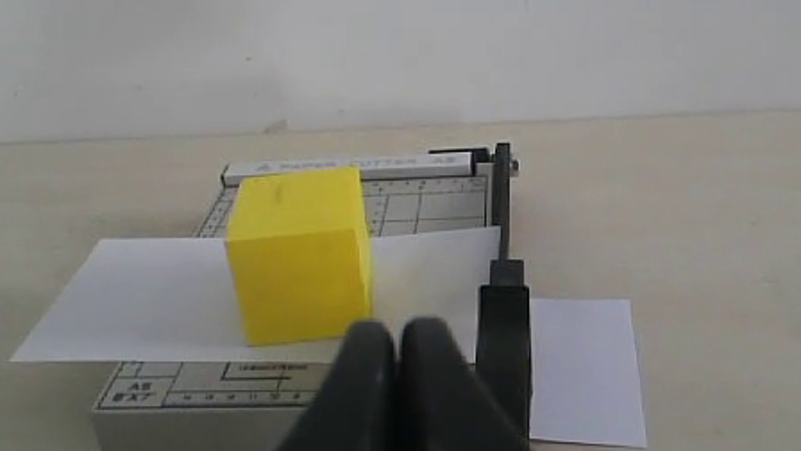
**The cube width?
Options: 6.2 centimetres | 4.1 centimetres**
6.2 centimetres

**Could you estimate how far the paper at (147, 299) is from the camera?
Options: 79.0 centimetres | 46.3 centimetres**
46.3 centimetres

**Checking: how far is the cube from my camera right now?
Options: 39.2 centimetres | 70.4 centimetres**
39.2 centimetres

